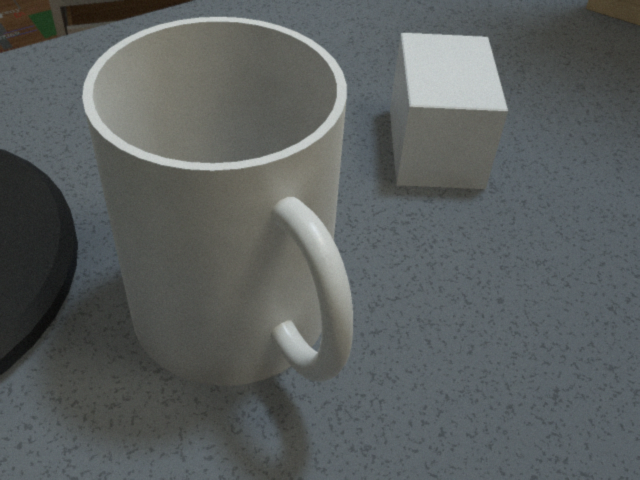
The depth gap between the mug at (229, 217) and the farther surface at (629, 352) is 0.087 m.
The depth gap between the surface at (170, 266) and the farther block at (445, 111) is 0.098 m.
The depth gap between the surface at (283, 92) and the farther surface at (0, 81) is 0.140 m.
